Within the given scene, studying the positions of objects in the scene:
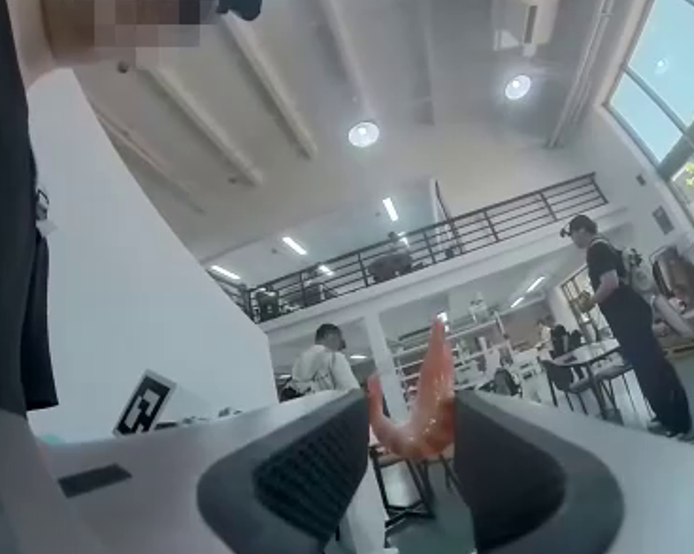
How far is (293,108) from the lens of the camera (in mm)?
5053

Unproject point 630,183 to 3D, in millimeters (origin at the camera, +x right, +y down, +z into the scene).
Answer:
(5029, -1659, 3327)

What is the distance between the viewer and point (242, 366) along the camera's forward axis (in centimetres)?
283.4

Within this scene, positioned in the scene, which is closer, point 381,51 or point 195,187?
point 381,51

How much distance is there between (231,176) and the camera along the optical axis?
21.103ft

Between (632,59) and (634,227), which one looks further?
(634,227)

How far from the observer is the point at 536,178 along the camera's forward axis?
4.817 metres

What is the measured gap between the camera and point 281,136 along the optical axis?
225.96 inches

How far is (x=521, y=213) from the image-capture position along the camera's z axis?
473.9 centimetres

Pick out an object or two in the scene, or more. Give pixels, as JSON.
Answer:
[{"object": "shrimp", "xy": [436, 400]}]

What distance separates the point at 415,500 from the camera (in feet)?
7.114

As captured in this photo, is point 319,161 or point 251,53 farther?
point 319,161

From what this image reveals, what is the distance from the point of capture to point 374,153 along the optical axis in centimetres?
597.0

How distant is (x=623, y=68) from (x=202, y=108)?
304.29 inches

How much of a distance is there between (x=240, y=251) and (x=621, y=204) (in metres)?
8.441

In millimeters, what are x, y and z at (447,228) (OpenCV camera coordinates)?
(1959, -945, 5247)

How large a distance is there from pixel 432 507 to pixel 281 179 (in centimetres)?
655.4

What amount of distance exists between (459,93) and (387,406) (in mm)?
6097
